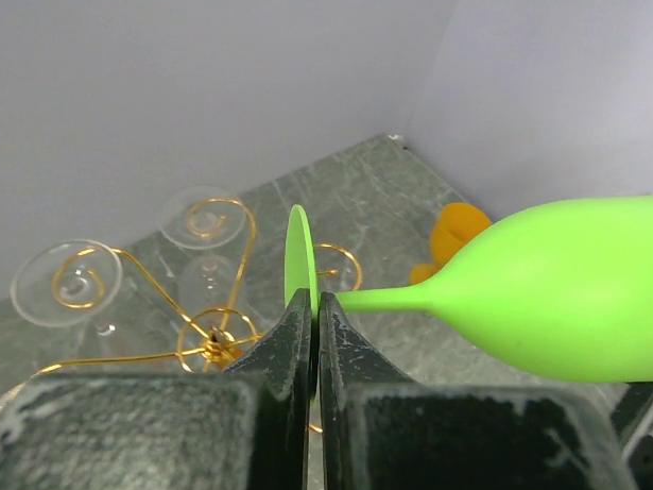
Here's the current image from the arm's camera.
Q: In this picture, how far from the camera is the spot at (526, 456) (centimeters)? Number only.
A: 3.1
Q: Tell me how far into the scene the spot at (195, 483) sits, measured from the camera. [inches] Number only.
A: 1.1
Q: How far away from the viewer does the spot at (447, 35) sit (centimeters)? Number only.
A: 82.7
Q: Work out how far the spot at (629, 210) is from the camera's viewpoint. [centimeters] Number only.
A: 15.1
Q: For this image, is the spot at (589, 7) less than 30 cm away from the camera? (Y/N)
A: N
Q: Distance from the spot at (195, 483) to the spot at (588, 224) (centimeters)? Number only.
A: 16.1
